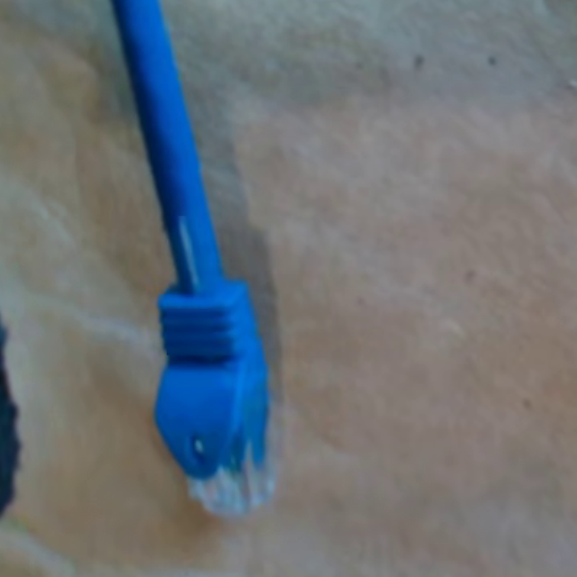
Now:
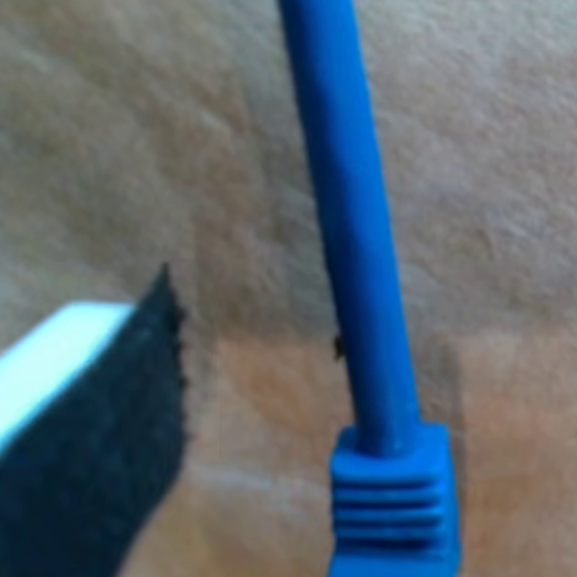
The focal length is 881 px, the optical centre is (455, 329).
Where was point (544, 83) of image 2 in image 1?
[315, 46]
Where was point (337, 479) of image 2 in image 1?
[159, 311]
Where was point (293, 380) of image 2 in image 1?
[148, 255]
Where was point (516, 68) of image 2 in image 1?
[294, 35]
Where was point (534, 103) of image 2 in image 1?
[309, 60]
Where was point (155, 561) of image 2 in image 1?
[54, 386]
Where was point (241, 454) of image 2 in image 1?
[113, 309]
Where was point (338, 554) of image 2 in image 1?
[168, 368]
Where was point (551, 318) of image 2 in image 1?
[333, 215]
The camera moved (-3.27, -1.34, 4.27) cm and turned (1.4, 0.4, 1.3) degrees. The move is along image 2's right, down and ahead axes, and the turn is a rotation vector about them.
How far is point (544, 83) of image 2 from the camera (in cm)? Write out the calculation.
In image 1: (315, 46)
Lens distortion: small
Without the rotation = (315, 46) rotated by (-1.4, -0.4, -1.3) degrees = (304, 73)
Shift in x = 304 - 544 = -240 px
Pixels from centre = 304 - 455 = -151 px
Depth = (focal length * move right - pixels from centre * move ahead) / shift = (881 * (-3.27) - (-151) * 4.27) / (-240) = (-2880.87 - (-644.77)) / (-240) = -2236.1 / (-240) = 9.3 cm
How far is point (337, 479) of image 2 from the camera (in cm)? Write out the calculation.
In image 1: (159, 311)
Lens distortion: small
Without the rotation = (159, 311) rotated by (-1.4, -0.4, -1.3) degrees = (152, 339)
Shift in x = 152 - 337 = -185 px
Pixels from centre = 152 - 455 = -303 px
Depth = (focal length * move right - pixels from centre * move ahead) / shift = (881 * (-3.27) - (-303) * 4.27) / (-185) = (-2880.87 - (-1293.81)) / (-185) = -1587.06 / (-185) = 8.6 cm
